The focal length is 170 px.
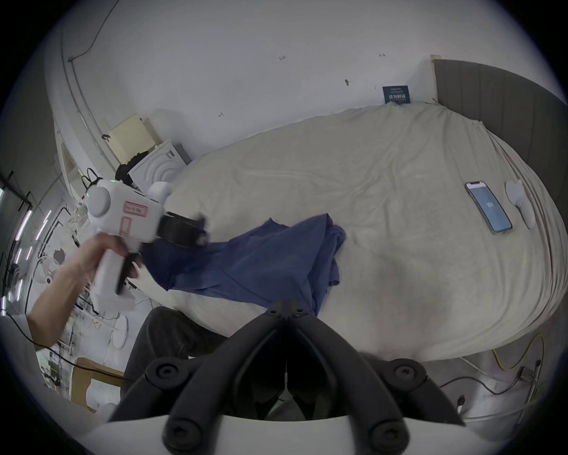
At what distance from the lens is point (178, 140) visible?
1.436 meters

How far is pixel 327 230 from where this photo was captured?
29.5 centimetres

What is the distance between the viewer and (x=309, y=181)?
449 millimetres

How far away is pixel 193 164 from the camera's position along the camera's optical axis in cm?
124.6

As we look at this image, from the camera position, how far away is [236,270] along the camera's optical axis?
30.1 cm

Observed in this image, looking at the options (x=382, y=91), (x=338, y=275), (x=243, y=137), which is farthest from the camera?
(x=243, y=137)

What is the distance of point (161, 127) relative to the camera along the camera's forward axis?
1332 millimetres

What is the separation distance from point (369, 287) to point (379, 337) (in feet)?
0.254

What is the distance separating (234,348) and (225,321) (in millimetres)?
298

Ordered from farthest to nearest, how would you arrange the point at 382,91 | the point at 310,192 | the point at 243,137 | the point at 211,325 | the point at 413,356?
the point at 243,137
the point at 382,91
the point at 310,192
the point at 211,325
the point at 413,356

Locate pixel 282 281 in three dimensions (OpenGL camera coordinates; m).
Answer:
(-0.003, -0.082, -0.256)

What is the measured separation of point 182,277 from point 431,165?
2.182 ft

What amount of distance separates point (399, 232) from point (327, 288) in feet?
0.530

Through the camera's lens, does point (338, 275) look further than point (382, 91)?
No

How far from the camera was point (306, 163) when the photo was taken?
1.703ft

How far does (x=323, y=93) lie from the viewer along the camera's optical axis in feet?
2.907

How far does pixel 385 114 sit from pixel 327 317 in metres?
0.872

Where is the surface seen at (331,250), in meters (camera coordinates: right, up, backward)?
(0.076, -0.037, -0.271)

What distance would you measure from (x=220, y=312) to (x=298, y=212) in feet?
0.897

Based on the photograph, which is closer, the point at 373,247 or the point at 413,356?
the point at 413,356

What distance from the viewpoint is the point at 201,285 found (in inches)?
13.12

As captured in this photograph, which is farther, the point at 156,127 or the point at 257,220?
the point at 156,127

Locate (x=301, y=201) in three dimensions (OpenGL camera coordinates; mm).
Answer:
(41, 63, -410)
